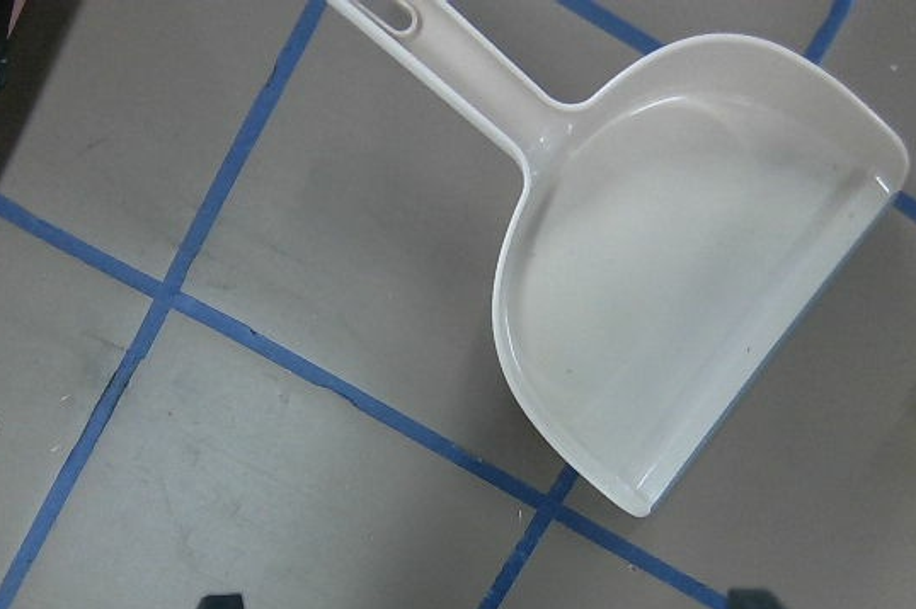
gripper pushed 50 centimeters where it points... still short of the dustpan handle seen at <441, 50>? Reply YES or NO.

NO.

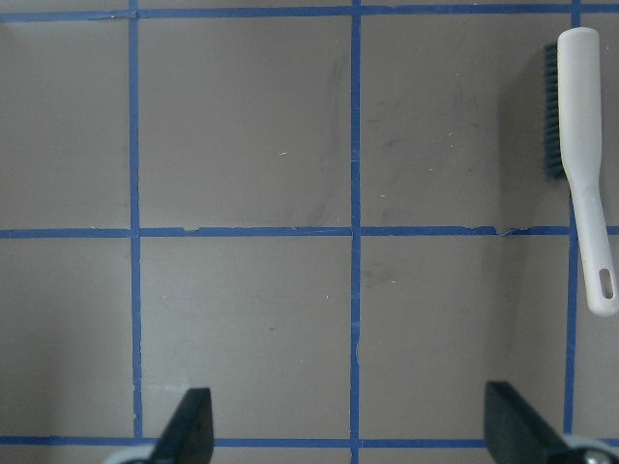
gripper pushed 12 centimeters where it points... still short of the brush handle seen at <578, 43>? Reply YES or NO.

YES.

